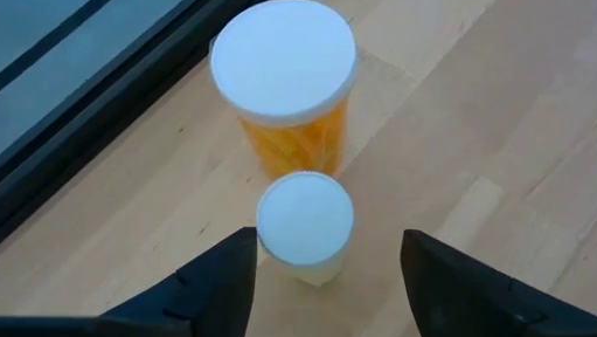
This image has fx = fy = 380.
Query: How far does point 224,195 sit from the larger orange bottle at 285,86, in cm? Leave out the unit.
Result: 7.6
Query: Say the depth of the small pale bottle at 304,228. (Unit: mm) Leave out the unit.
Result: 100
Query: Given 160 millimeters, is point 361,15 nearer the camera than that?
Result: no
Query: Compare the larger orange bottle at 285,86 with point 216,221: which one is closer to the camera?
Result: larger orange bottle at 285,86
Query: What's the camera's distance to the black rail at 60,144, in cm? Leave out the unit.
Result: 17.2
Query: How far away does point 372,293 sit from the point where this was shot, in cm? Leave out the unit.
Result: 15.0
